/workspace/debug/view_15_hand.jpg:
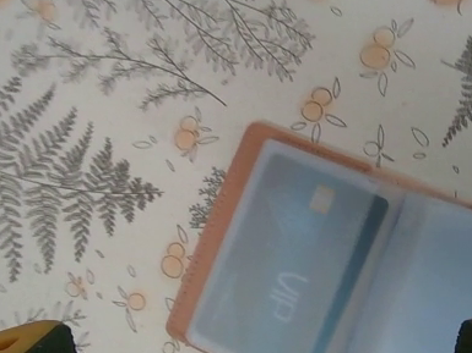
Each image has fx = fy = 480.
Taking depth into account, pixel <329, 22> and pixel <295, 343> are 14.4 centimeters apart.
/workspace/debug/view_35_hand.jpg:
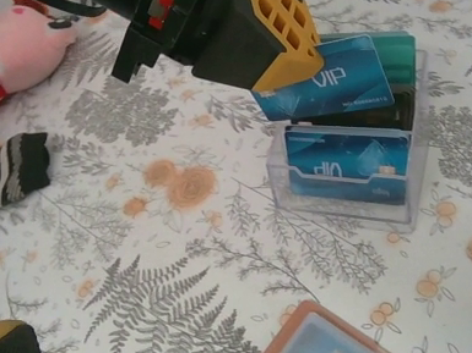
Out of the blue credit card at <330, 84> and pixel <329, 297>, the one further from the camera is pixel <329, 297>.
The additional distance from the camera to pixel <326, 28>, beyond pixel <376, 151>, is 15.8 centimeters.
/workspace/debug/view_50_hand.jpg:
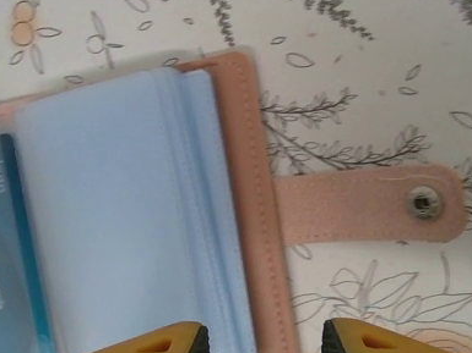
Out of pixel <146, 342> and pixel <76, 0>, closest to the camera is pixel <146, 342>.
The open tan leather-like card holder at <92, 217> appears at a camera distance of 16.8 centimeters.
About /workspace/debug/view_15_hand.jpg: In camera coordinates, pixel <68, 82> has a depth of 25.2 centimeters.
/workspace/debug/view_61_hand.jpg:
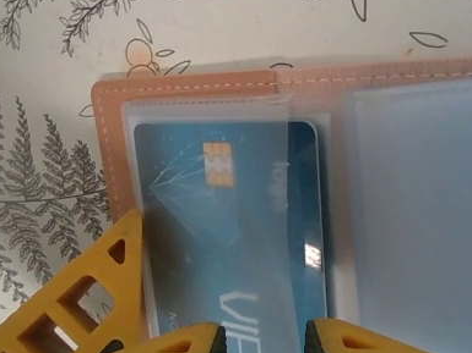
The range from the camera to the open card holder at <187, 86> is 12.5 centimeters.
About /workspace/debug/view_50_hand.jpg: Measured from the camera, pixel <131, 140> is 15.5 centimeters away.
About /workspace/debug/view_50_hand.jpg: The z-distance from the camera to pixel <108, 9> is 16.8 centimeters.
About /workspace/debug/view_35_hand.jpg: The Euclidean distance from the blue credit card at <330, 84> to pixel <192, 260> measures 18.5 centimeters.
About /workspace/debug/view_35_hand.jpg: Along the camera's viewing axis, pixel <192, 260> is 38.8 centimeters out.
